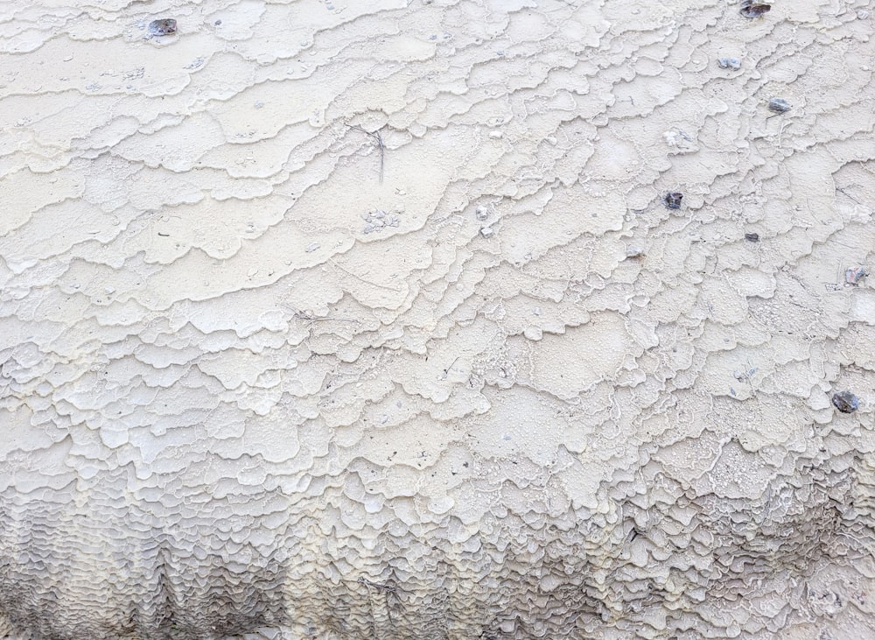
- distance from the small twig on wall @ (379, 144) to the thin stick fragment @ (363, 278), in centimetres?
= 19.1
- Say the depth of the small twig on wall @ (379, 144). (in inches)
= 50.5
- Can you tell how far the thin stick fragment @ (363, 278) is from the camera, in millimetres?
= 1190
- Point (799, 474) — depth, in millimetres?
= 1131
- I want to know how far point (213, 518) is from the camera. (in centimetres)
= 108.9
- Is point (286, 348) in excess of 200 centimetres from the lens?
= No
